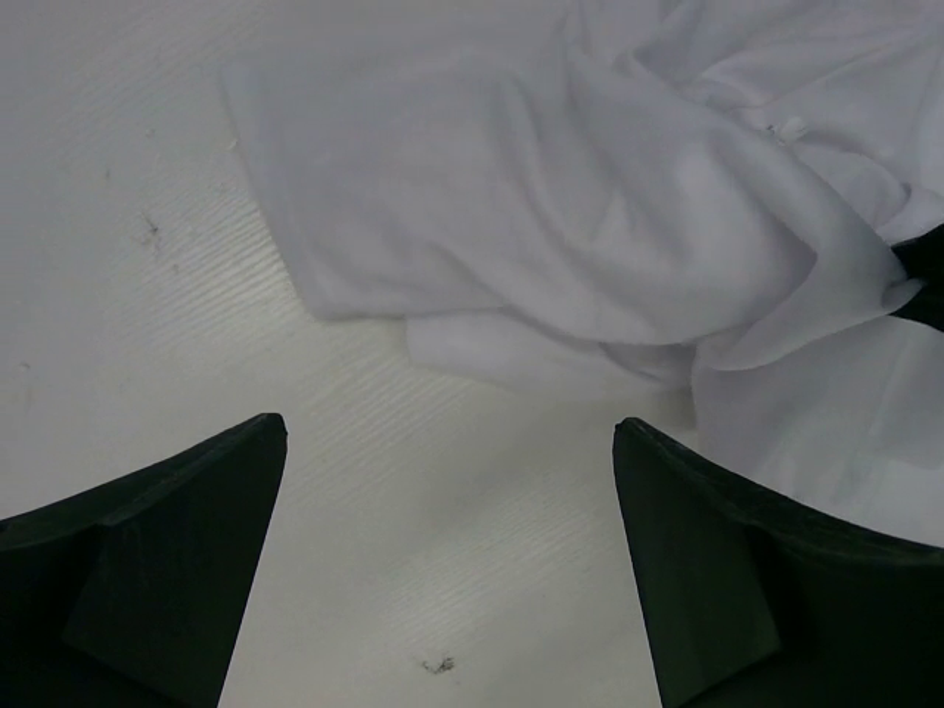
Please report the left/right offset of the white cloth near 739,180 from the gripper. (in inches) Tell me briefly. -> 3.9 in to the right to line up with the white cloth near 739,180.
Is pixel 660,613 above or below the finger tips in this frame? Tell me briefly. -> In the frame, pixel 660,613 is below the finger tips.
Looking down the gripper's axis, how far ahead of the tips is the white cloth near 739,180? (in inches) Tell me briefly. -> 3.6 in along the approach axis.
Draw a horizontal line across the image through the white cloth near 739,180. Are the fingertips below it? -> Yes.
